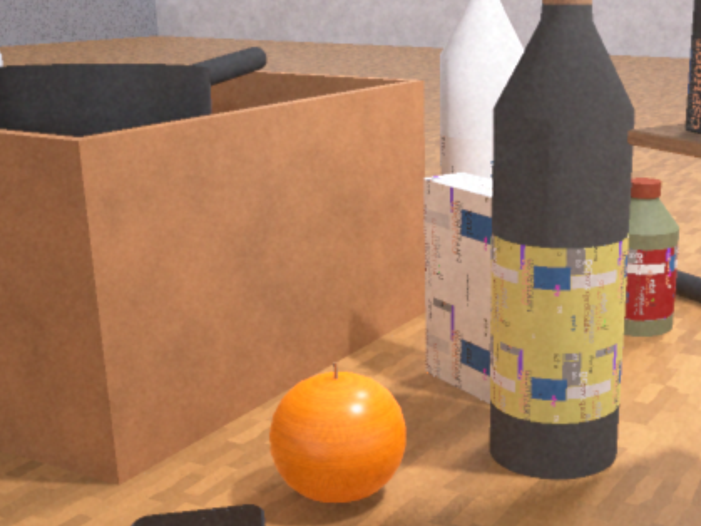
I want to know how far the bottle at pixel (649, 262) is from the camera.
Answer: about 88.2 cm
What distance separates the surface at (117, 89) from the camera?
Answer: about 70.3 cm
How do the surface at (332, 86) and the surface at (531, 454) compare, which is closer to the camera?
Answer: the surface at (531, 454)
